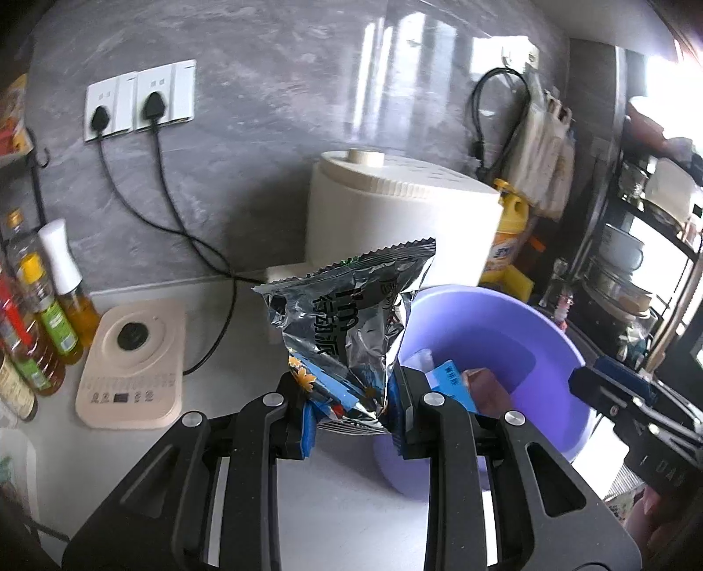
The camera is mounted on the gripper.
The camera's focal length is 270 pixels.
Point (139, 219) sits 305mm from the camera.
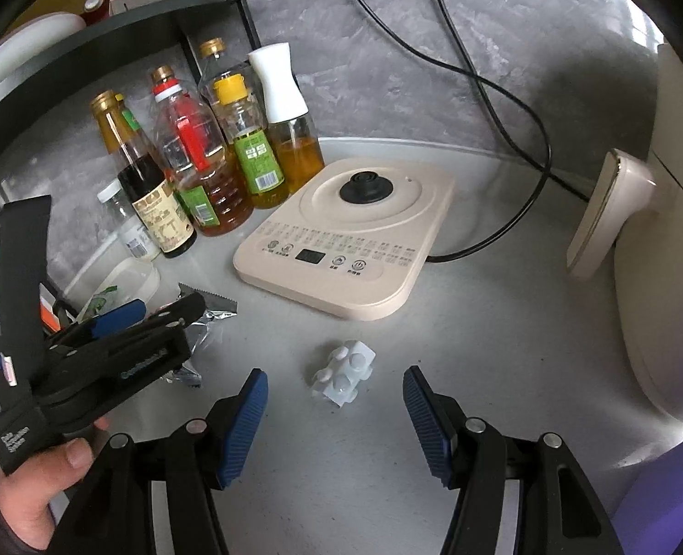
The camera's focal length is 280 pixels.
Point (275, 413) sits 173mm from the camera.
